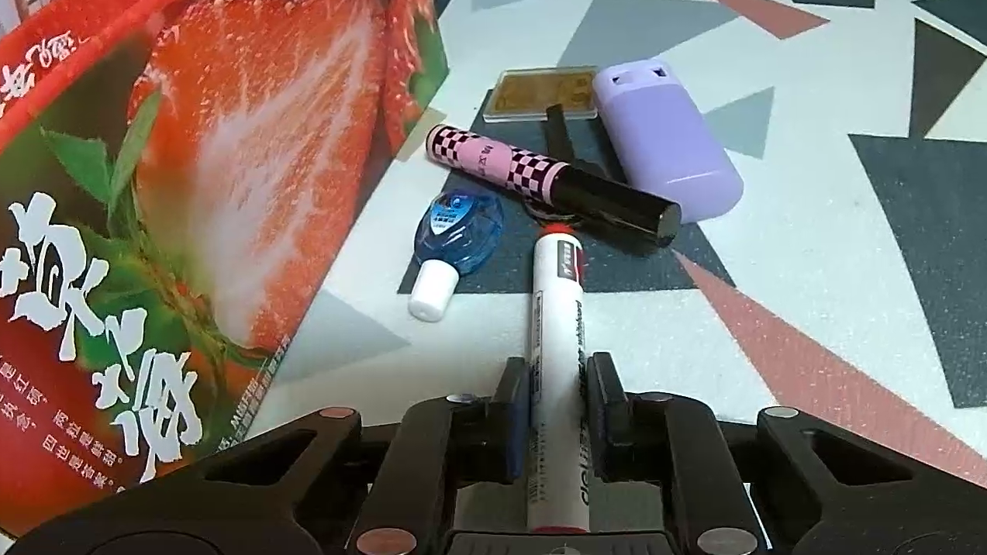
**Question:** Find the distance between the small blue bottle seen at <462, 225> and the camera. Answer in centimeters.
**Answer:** 21.0

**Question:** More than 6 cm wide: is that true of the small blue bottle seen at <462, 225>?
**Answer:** no

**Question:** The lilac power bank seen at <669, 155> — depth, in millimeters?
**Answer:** 217

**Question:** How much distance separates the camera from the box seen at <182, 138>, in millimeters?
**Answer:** 141

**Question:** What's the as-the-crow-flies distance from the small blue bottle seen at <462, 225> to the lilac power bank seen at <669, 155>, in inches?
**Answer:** 3.2

